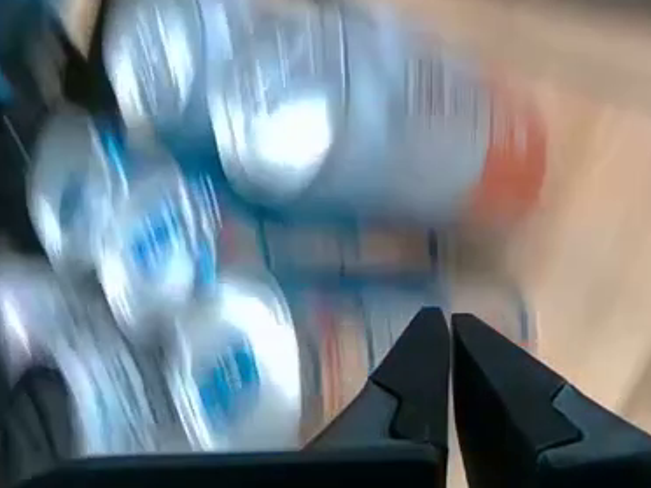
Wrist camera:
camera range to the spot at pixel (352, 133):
14.5 cm
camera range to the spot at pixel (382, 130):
14.8 cm
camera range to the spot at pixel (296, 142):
14.9 cm
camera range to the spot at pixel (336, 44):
14.7 cm
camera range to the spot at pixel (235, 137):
16.1 cm
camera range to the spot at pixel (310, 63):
14.9 cm
